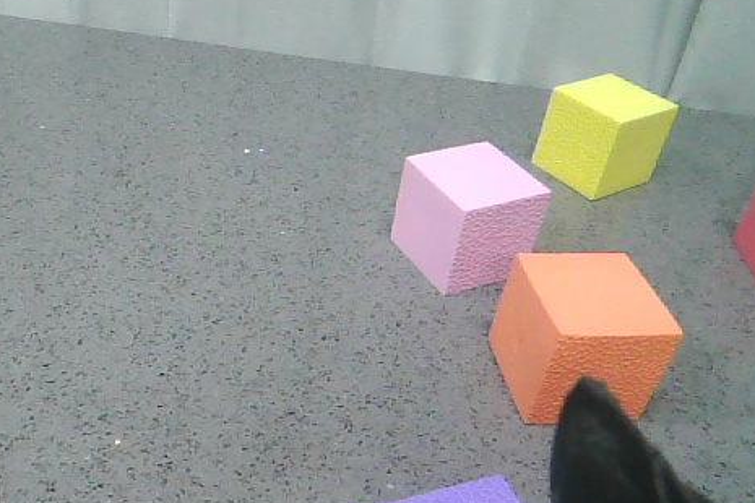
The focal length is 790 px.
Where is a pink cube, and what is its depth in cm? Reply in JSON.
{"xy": [470, 205], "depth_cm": 43.1}
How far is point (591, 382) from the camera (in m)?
0.10
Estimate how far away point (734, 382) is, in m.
0.43
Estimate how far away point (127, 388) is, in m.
0.39
